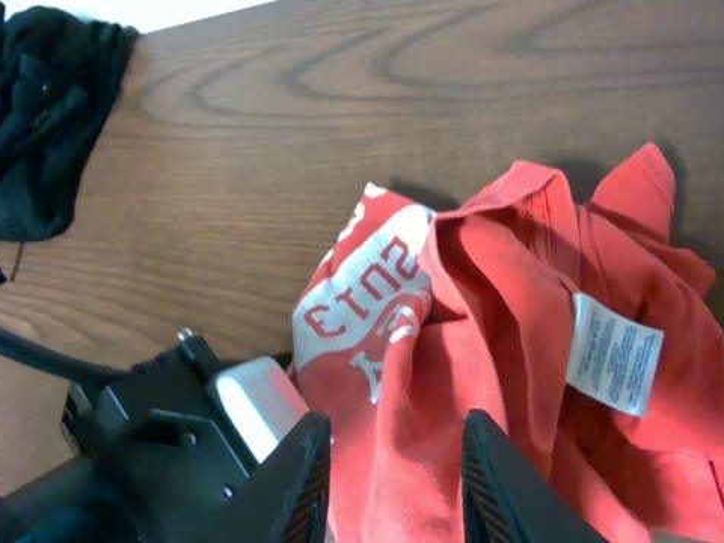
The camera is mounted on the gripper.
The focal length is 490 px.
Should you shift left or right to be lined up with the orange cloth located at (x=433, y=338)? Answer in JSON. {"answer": "right"}
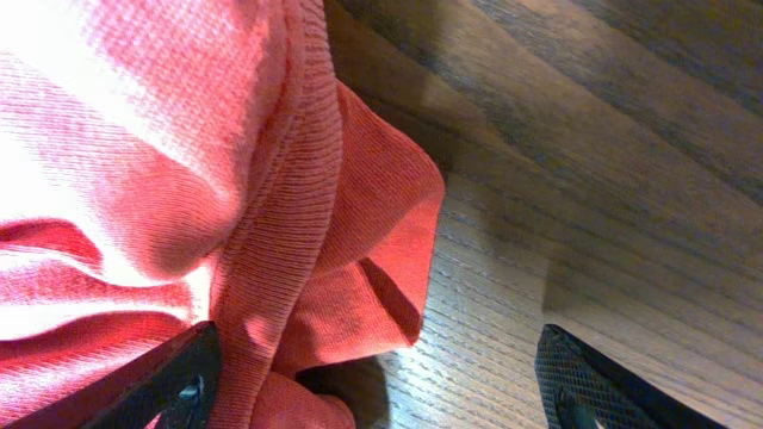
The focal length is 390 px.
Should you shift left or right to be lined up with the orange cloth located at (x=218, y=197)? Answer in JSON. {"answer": "left"}
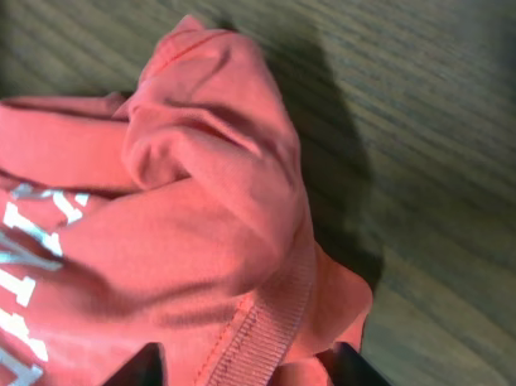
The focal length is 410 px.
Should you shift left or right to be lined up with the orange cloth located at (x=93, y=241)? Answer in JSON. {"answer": "left"}
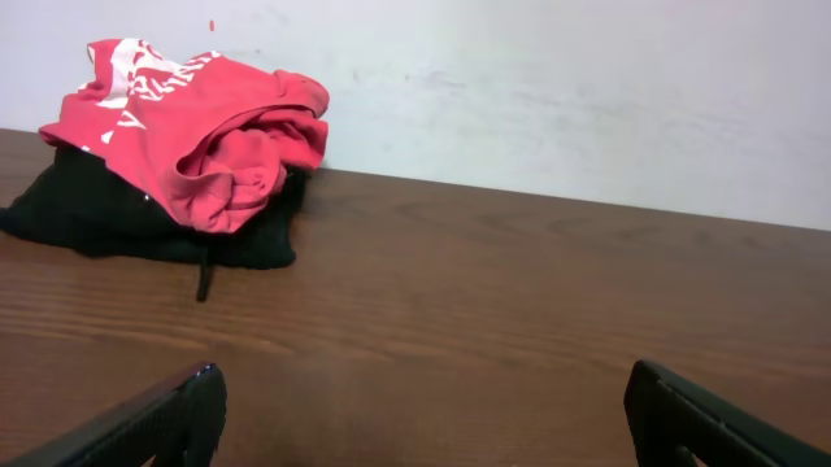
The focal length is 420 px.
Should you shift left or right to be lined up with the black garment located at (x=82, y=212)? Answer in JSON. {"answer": "left"}
